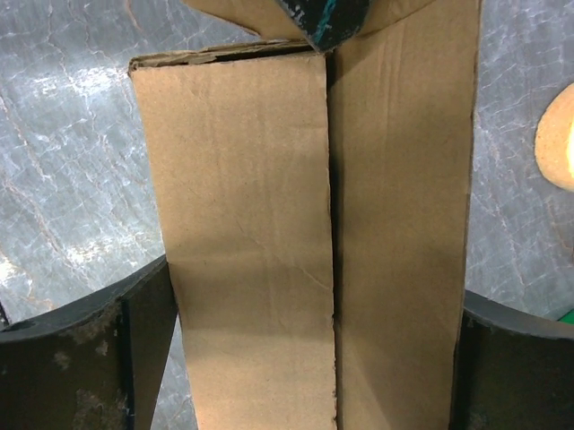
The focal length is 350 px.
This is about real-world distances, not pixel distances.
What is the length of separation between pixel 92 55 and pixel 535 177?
0.41 m

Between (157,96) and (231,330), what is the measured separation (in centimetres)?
8.4

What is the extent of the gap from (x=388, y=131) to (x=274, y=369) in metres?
0.10

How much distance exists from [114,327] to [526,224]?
1.267 feet

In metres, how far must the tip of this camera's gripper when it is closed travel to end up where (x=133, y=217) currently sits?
0.21

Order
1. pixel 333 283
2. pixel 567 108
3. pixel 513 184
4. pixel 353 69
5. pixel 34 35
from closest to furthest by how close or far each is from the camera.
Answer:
1. pixel 353 69
2. pixel 333 283
3. pixel 34 35
4. pixel 567 108
5. pixel 513 184

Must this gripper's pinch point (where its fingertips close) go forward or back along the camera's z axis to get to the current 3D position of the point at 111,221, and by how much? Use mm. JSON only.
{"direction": "forward", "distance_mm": 157}

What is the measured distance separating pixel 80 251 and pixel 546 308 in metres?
0.47

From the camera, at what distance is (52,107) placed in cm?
28.1

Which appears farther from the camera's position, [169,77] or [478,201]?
[478,201]

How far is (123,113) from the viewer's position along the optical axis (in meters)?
0.29

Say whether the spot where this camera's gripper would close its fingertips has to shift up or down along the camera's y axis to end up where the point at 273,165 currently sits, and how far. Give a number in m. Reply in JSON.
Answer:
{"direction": "up", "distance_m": 0.034}

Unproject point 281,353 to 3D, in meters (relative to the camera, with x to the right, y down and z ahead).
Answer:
(-0.002, 0.052, 0.131)

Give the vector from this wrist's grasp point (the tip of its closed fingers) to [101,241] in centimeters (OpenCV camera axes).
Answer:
(-16.1, 0.5, 16.1)

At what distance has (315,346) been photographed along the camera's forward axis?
0.424 ft

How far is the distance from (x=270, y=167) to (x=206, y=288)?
5.0 cm

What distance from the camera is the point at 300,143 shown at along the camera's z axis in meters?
0.11

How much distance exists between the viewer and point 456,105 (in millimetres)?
69

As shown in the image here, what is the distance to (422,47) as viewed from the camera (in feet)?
0.24

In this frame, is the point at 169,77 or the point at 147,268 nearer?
the point at 169,77

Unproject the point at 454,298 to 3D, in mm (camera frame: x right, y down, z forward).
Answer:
(37, 18, 77)

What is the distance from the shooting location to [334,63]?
0.340 feet

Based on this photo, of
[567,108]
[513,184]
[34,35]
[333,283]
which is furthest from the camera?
[513,184]

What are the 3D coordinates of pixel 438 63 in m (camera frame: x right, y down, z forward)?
(0.032, -0.032, 0.072)

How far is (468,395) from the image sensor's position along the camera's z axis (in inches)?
3.15

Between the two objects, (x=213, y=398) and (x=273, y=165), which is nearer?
(x=273, y=165)

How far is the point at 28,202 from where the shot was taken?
296 millimetres
